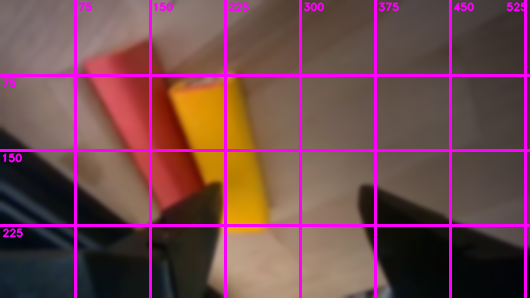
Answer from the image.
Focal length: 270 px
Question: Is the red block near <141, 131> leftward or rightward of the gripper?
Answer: left

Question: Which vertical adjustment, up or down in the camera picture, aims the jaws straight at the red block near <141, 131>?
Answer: up

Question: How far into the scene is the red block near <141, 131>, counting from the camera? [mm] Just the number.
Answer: 100

